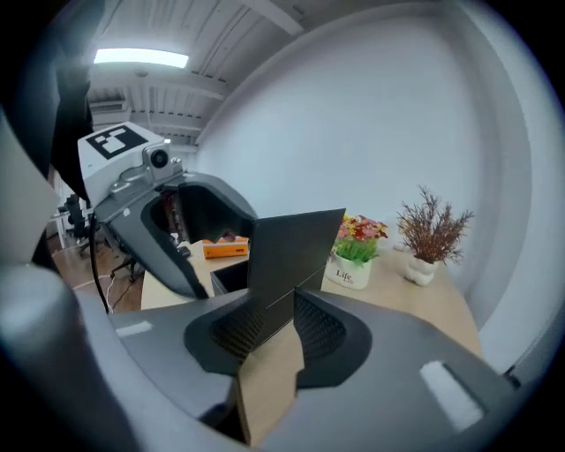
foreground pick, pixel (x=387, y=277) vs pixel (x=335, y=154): pixel (x=387, y=277)
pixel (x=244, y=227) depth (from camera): 12.0cm
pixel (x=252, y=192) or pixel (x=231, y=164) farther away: pixel (x=231, y=164)
